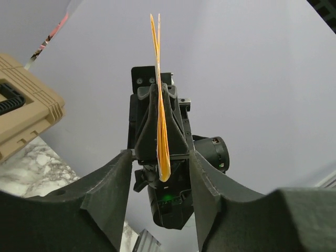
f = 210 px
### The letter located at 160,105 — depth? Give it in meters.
roughly 0.157m

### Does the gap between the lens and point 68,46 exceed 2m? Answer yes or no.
no

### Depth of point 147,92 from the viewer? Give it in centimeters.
roughly 25.4cm

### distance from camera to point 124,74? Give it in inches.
roughly 28.4in

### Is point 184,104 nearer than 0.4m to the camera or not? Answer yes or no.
yes

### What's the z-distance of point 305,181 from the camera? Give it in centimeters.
roughly 70.3cm

